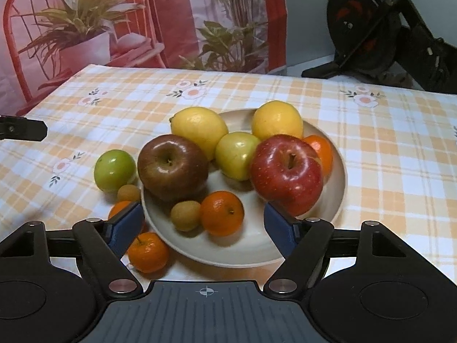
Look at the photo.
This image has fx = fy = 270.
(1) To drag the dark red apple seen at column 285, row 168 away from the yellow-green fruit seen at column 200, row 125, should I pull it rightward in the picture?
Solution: Yes.
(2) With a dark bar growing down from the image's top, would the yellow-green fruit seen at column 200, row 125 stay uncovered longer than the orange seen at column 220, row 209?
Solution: No.
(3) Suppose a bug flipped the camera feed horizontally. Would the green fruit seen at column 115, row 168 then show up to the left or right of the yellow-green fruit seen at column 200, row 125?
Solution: Right.
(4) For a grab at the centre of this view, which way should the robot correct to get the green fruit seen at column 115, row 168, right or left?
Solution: Left.
